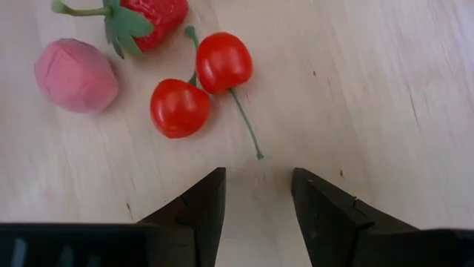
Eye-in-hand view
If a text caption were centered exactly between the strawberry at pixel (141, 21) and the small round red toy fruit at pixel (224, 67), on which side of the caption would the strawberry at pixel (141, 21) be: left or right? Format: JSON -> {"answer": "left"}
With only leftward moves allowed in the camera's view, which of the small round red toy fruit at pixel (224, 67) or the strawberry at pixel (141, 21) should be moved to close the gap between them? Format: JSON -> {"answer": "the small round red toy fruit"}
